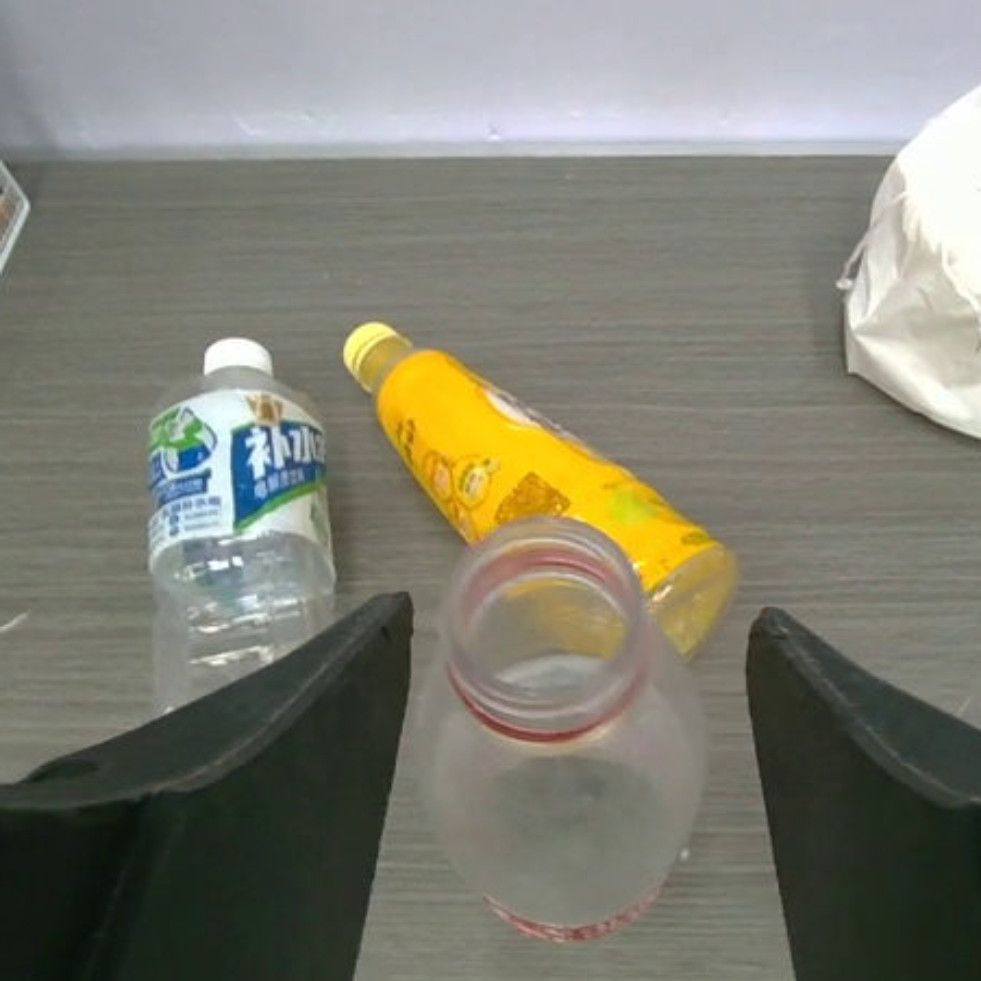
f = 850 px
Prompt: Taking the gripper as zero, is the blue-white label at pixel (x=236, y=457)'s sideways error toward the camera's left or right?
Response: Left.

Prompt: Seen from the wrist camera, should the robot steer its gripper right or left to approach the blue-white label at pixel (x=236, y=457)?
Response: Left.

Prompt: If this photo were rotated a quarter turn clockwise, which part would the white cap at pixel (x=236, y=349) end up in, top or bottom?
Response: Top.

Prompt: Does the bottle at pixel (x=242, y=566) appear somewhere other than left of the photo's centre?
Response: No.

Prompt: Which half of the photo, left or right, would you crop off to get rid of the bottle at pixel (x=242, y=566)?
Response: Left.

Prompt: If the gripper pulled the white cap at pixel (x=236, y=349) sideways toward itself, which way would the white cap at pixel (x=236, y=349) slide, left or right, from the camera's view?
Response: Right.

